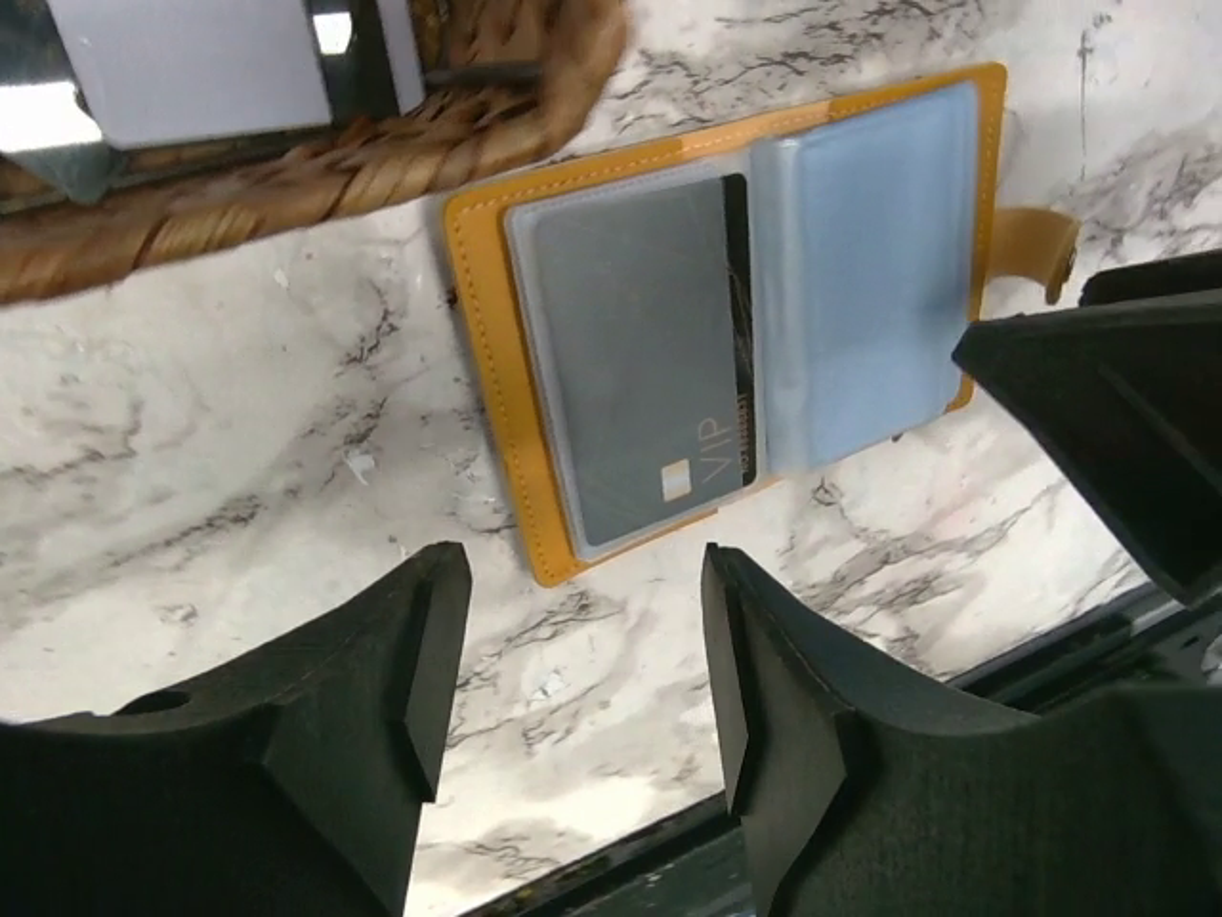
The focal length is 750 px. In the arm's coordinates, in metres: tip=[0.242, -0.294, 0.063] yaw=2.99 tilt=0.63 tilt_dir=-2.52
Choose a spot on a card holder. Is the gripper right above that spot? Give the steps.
Card holder: pixel (783, 268)
Where the gripper would land: (507, 475)
Gap right in the picture ≈ 0.074 m
Gap up in the picture ≈ 0.045 m
Picture right, in the arm's axes = (cos(yaw), sin(yaw)) = (cos(2.99), sin(2.99)) = (-0.989, 0.151)
Picture up, in the arm's axes = (-sin(yaw), cos(yaw)) = (-0.151, -0.989)
Move = gap right × picture right + gap up × picture up = 0.074 × (-0.989, 0.151) + 0.045 × (-0.151, -0.989) = (-0.080, -0.033) m
Goal = tip + move = (0.242, -0.294) + (-0.080, -0.033) = (0.162, -0.327) m
Length of the move = √((-0.080)² + (-0.033)²) = 0.087 m
Lined up (within 0.02 m)? 0.087 ≥ 0.02, so no
